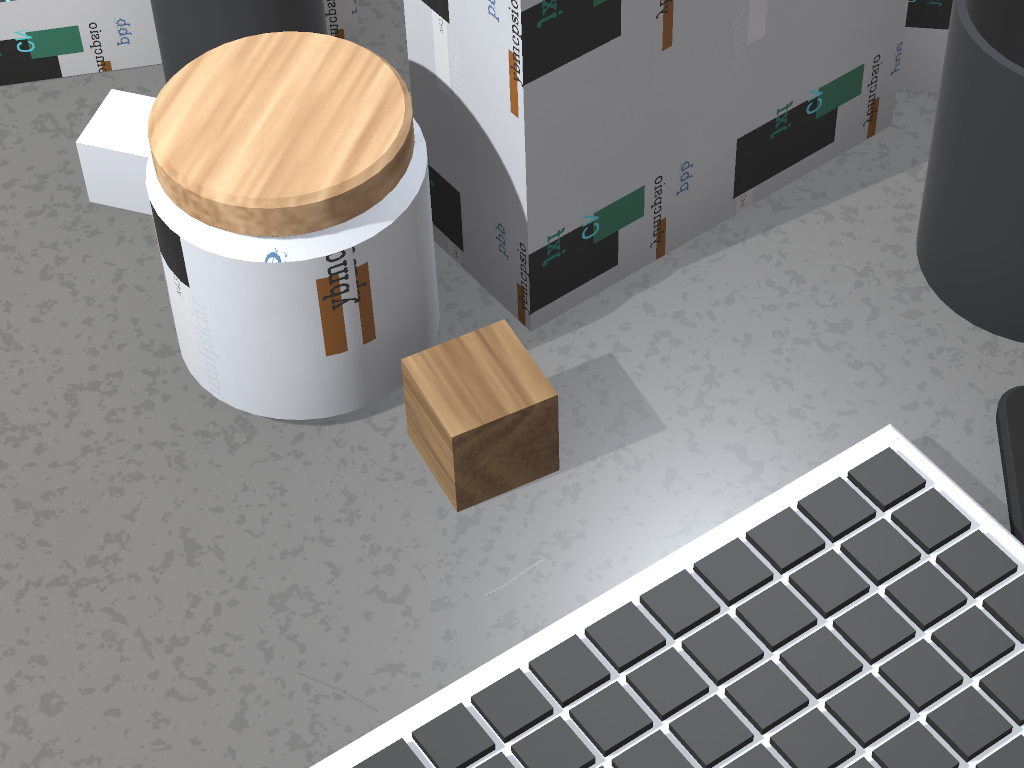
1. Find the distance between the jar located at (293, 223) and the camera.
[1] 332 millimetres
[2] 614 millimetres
[2] 614 millimetres
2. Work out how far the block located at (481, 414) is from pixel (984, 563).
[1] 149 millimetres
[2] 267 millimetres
[1] 149 millimetres
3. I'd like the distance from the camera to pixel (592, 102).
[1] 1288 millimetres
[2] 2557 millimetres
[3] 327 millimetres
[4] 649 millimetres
[4] 649 millimetres
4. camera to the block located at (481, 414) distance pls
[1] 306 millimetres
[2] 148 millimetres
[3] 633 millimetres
[3] 633 millimetres
